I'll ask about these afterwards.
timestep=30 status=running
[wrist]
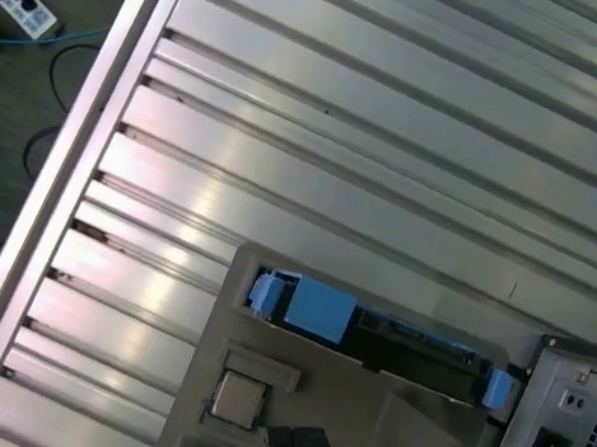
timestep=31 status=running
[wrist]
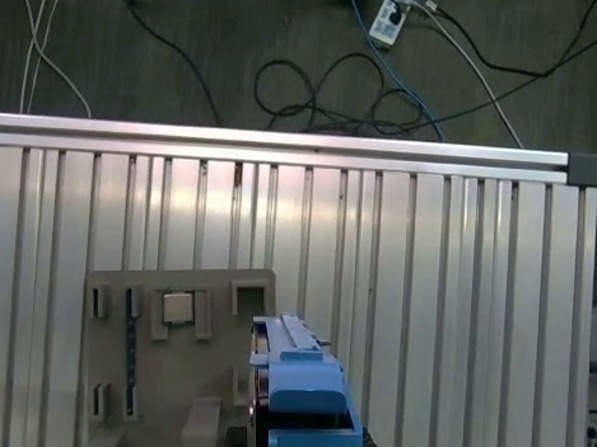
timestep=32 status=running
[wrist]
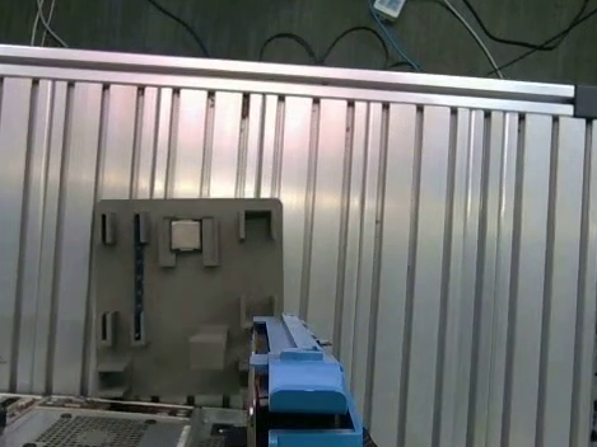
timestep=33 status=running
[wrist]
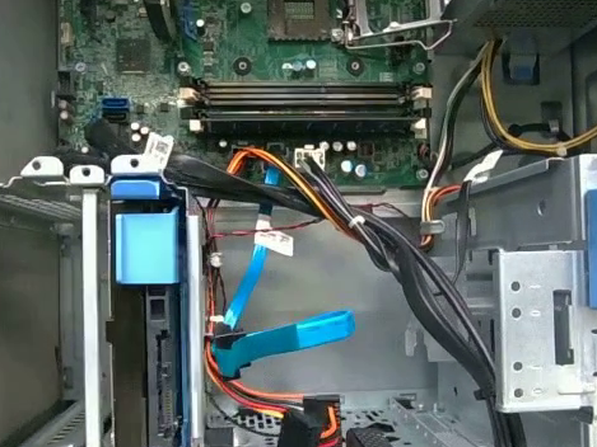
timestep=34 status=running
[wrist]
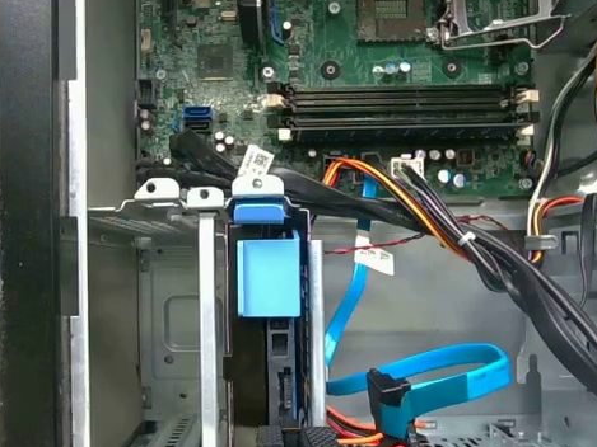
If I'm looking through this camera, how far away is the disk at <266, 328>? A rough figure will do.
approximately 17 cm

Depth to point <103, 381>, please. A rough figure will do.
approximately 23 cm

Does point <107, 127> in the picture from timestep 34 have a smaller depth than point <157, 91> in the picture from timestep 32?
yes

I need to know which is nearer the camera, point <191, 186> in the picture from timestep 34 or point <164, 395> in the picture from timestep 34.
point <191, 186> in the picture from timestep 34

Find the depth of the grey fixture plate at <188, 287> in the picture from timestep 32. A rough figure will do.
approximately 55 cm

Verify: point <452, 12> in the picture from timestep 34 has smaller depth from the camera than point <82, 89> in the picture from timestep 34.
no

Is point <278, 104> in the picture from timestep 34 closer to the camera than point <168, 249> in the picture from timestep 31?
yes

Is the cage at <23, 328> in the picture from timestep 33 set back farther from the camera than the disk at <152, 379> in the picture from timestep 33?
yes

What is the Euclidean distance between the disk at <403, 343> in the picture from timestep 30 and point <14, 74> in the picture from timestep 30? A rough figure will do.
approximately 128 cm

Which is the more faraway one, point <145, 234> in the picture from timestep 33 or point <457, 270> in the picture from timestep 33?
point <457, 270> in the picture from timestep 33

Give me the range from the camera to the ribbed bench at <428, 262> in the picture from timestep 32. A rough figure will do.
approximately 59 cm

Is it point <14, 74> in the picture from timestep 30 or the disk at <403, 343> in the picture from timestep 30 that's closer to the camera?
the disk at <403, 343> in the picture from timestep 30

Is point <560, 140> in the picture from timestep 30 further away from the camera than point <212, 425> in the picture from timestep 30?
yes

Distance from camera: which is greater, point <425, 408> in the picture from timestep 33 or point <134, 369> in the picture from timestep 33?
point <425, 408> in the picture from timestep 33

